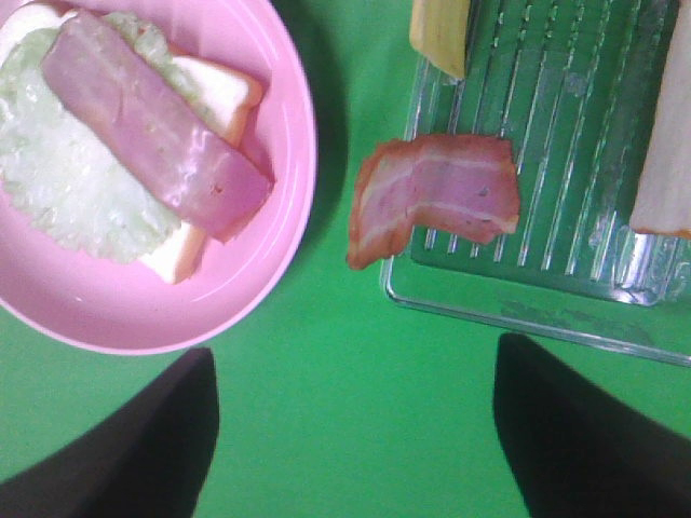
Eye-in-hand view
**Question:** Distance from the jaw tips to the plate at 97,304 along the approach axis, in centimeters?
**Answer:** 16.5 cm

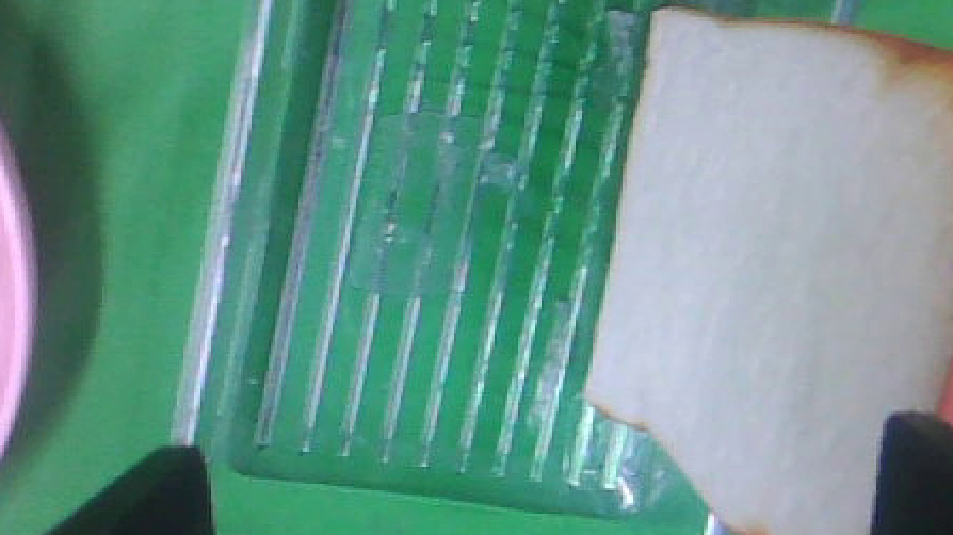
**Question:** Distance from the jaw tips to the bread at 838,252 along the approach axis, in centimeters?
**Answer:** 7.7 cm

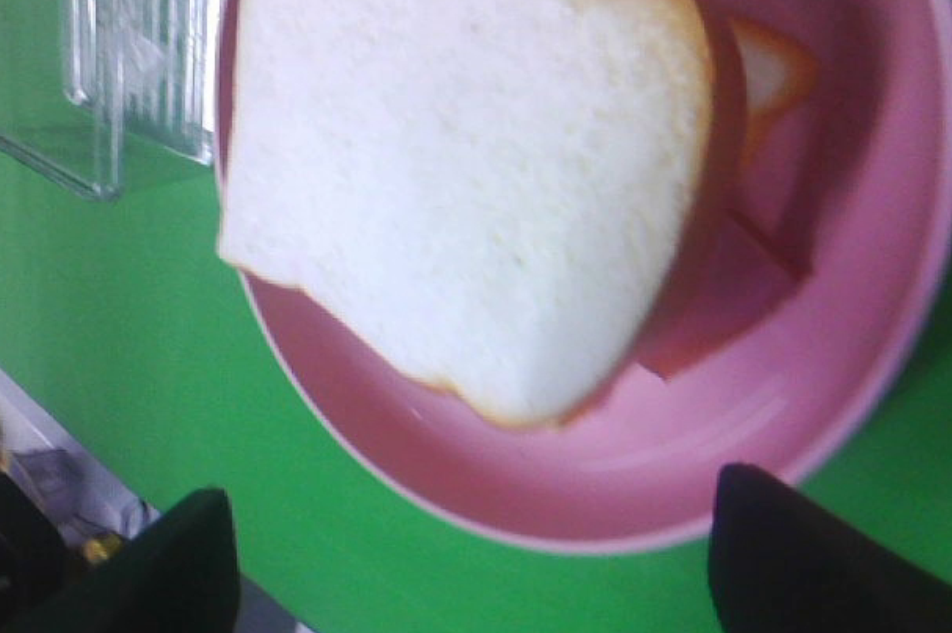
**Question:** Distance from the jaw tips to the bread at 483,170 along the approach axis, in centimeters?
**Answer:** 6.1 cm

